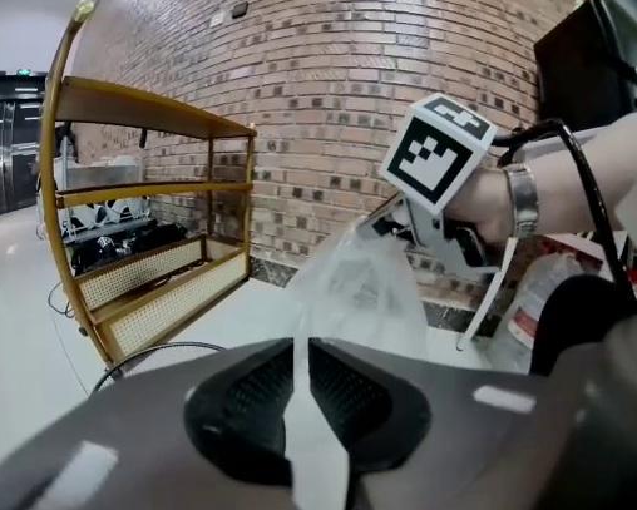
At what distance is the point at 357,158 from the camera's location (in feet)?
2.10

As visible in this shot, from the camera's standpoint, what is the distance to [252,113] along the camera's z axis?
665 mm

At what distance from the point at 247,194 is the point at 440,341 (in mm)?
1012

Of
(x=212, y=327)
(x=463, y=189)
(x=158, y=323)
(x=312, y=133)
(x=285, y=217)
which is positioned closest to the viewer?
(x=463, y=189)

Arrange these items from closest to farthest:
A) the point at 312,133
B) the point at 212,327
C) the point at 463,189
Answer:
the point at 463,189 < the point at 212,327 < the point at 312,133

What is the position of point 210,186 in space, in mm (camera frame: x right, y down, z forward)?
(-326, -210, 501)

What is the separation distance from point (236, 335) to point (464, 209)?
0.65 metres

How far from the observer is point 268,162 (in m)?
0.72

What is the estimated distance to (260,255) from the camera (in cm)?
86.7

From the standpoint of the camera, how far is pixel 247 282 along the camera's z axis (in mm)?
866

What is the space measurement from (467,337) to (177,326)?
105.7 centimetres

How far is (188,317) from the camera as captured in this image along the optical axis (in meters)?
0.52

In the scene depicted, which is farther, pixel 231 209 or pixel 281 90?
pixel 231 209

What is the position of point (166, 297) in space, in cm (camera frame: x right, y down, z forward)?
(-42.1, 12.3, 43.0)

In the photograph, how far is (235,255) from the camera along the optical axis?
724 mm

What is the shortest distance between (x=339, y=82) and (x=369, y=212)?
1.668 feet

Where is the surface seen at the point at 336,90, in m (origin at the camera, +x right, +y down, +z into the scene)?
(0.079, -0.603, 0.567)

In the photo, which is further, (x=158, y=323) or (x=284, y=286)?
(x=284, y=286)

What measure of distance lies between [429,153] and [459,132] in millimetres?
27

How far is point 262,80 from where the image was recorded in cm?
60.5

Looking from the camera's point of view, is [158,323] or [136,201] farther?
[136,201]

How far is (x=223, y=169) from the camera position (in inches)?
30.96

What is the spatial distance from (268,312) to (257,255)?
295 mm
